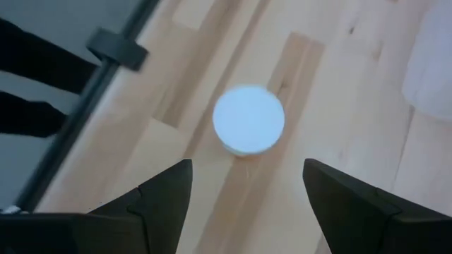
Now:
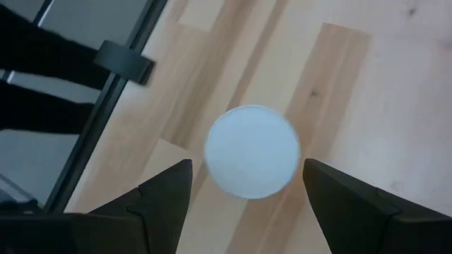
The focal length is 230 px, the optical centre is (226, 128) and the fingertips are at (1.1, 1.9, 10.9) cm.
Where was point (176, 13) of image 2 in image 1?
[169, 11]
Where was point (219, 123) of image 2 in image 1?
[222, 102]
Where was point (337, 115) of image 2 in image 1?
[300, 102]
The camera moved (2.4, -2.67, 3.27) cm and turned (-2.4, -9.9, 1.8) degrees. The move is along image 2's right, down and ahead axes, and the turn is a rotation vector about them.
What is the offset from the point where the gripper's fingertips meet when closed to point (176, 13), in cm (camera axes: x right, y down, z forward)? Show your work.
Same point in image 1: (169, 11)
Lens distortion: small
Without the rotation = (169, 11) rotated by (2.4, 9.9, -1.8) degrees = (205, 3)
Disparity in x = 205 - 176 = 29 px
Pixels from centre = 205 - 226 = -21 px
Depth = (focal length * move right - pixels from centre * move ahead) / disparity = (230 * 2.4 - (-21) * 3.27) / 29 = (552 - (-68.67)) / 29 = 620.67 / 29 = 21.4 cm
Right of the camera = (x - centre x) * depth / focal length = (176 - 226) * 21.4 / 230 = -4.7 cm
Down from the camera = (y - centre y) * depth / focal length = (13 - 128) * 21.4 / 230 = -10.7 cm
From the fingertips = (right, down, depth) - fingertips = (-4.7, -10.7, 21.4) - (1.1, 1.9, 10.9) = (-5.8, -12.6, 10.5) cm
Would closing now pinch that exact spot? no
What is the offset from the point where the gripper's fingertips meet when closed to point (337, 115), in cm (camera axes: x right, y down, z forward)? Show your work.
Same point in image 1: (300, 102)
Lens distortion: small
Without the rotation = (300, 102) rotated by (2.4, 9.9, -1.8) degrees = (346, 87)
Disparity in y = 87 - 115 = -28 px
Pixels from centre = 87 - 128 = -41 px
Depth = (focal length * move down - pixels from centre * move ahead) / disparity = (230 * (-2.67) - (-41) * 3.27) / (-28) = (-614.1 - (-134.07)) / (-28) = -480.03 / (-28) = 17.1 cm
Right of the camera = (x - centre x) * depth / focal length = (337 - 226) * 17.1 / 230 = 8.3 cm
Down from the camera = (y - centre y) * depth / focal length = (115 - 128) * 17.1 / 230 = -1.0 cm
From the fingertips = (right, down, depth) - fingertips = (8.3, -1.0, 17.1) - (1.1, 1.9, 10.9) = (7.2, -2.9, 6.2) cm
Would closing now pinch that exact spot? no
